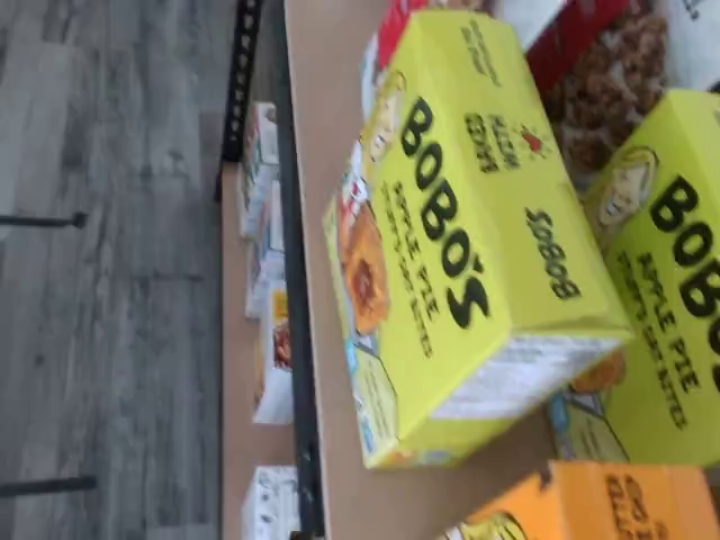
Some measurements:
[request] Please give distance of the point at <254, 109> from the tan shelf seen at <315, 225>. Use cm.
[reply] 72 cm.
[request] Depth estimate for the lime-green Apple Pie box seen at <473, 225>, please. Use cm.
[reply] 23 cm.
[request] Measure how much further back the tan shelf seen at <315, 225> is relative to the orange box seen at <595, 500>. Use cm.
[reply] 22 cm.
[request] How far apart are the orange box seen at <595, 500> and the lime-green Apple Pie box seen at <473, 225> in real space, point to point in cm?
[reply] 10 cm.
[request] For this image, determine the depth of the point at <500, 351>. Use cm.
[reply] 22 cm.
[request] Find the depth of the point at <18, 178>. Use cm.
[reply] 122 cm.
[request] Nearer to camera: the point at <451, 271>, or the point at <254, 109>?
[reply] The point at <451, 271>.
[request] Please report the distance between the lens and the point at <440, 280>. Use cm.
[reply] 25 cm.
